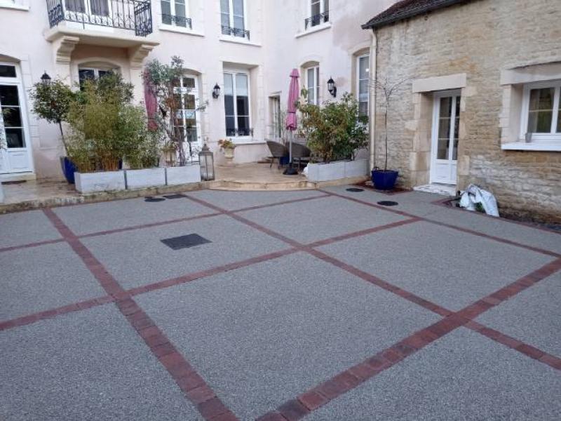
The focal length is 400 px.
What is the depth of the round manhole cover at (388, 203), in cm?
722.3
